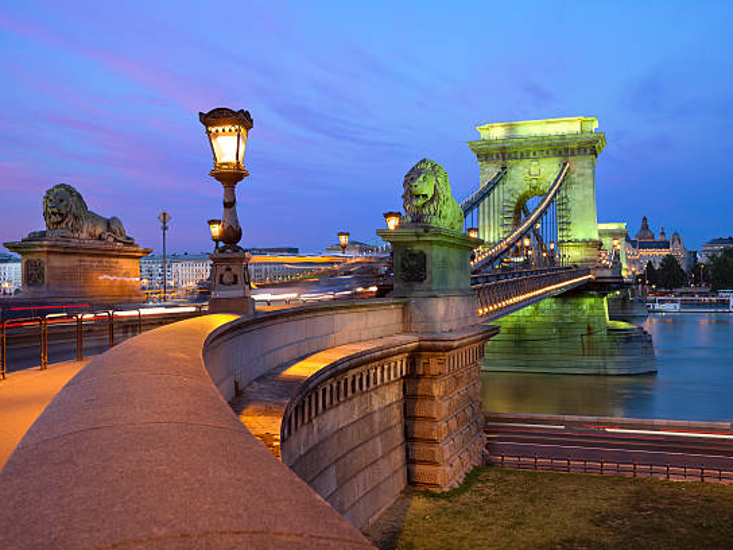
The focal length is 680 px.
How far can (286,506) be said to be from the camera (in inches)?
59.3

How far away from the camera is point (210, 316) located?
306 inches

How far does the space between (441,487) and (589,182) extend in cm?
4429

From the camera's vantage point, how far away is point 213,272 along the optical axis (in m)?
8.55

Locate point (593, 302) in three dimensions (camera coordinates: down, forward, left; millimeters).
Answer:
(1914, 46938, -15716)

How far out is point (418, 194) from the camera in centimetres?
1407

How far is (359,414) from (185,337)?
642 cm

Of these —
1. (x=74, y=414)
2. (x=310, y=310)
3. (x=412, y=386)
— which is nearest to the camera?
(x=74, y=414)

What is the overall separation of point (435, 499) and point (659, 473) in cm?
1088

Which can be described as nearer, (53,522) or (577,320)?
(53,522)

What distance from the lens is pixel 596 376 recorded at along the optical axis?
42714mm

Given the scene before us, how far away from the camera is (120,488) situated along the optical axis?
4.97 ft

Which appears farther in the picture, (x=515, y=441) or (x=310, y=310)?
(x=515, y=441)

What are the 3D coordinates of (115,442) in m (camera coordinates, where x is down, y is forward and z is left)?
(0.46, 1.84, 0.68)

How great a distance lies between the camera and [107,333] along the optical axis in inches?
490

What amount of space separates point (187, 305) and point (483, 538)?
303 inches

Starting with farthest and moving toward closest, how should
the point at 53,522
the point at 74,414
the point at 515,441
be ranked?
1. the point at 515,441
2. the point at 74,414
3. the point at 53,522

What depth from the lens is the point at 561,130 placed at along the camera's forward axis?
54751mm

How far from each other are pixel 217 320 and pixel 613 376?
39792 millimetres

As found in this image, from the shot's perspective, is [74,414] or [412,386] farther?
[412,386]

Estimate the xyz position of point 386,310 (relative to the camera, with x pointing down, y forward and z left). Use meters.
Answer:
(0.70, 13.23, -0.38)

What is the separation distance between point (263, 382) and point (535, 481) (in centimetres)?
1334

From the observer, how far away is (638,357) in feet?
144
